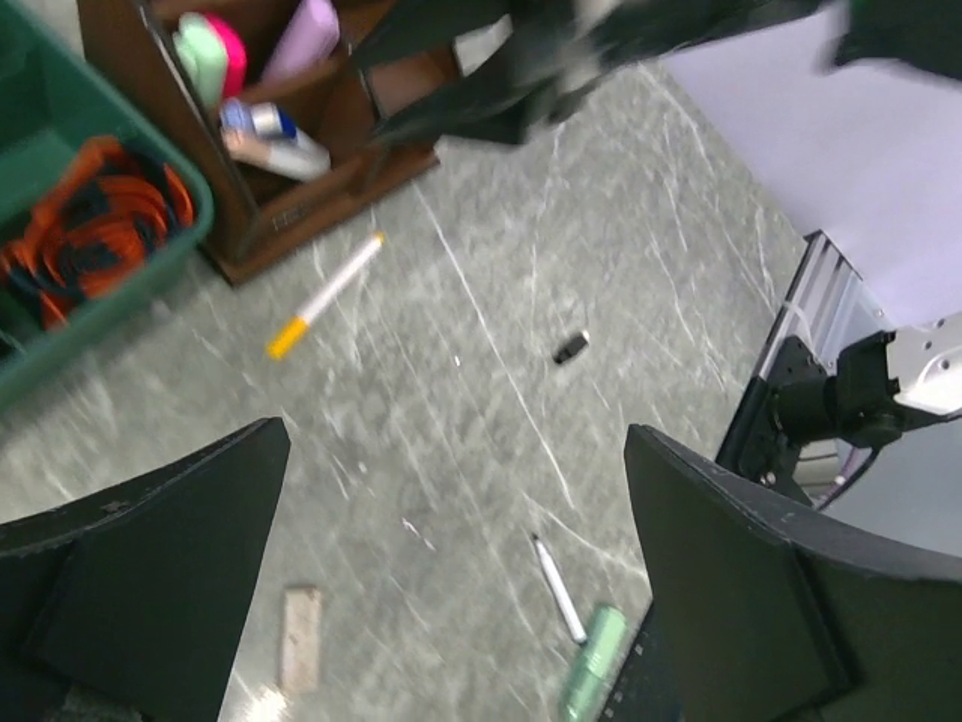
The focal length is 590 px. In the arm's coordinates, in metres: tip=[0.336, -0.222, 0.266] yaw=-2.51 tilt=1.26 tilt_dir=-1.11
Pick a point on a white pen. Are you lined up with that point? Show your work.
White pen: pixel (549, 567)
Where the gripper would land, going straight down: (278, 509)
Offset right in the image: about 0.199 m
Offset up in the image: about -0.031 m
Image right, in the arm's axes = (cos(yaw), sin(yaw)) = (cos(-2.51), sin(-2.51)) = (-0.807, -0.590)
Image up, in the arm's axes = (-sin(yaw), cos(yaw)) = (0.590, -0.807)
Move = offset right * image right + offset up * image up = 0.199 * (-0.807, -0.590) + (-0.031) * (0.590, -0.807) = (-0.179, -0.092) m
New position = tip + move = (0.336, -0.222) + (-0.179, -0.092) = (0.157, -0.314) m
Distance to move = sqrt((-0.179)^2 + (-0.092)^2) = 0.201 m
Lined up (within 0.02 m)? 0.201 >= 0.02, so no
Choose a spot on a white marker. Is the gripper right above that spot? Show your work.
White marker: pixel (346, 274)
Where the gripper would land, going straight down: (278, 509)
Offset right in the image: about 0.027 m
Offset up in the image: about 0.167 m
Image right, in the arm's axes = (cos(yaw), sin(yaw)) = (cos(-2.51), sin(-2.51)) = (-0.807, -0.590)
Image up, in the arm's axes = (-sin(yaw), cos(yaw)) = (0.590, -0.807)
Move = offset right * image right + offset up * image up = 0.027 * (-0.807, -0.590) + 0.167 * (0.590, -0.807) = (0.077, -0.151) m
New position = tip + move = (0.336, -0.222) + (0.077, -0.151) = (0.413, -0.373) m
Distance to move = sqrt(0.077^2 + (-0.151)^2) = 0.169 m
Lined up (within 0.02 m)? 0.169 >= 0.02, so no
